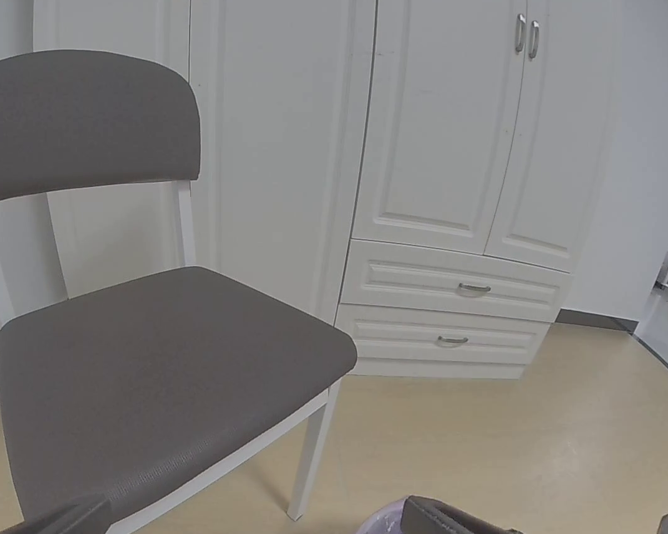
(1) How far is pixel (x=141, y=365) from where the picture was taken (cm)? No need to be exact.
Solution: About 28 cm.
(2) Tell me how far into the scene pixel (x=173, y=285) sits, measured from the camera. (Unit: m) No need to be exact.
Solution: Depth: 0.46 m.
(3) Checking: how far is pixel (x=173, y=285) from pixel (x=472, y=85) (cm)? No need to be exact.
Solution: My estimate is 82 cm.
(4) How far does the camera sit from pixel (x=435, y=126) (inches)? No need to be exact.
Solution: Roughly 31 in.
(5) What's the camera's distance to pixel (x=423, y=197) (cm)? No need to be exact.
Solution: Depth: 85 cm.
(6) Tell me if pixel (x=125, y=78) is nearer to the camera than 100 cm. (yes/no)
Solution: Yes
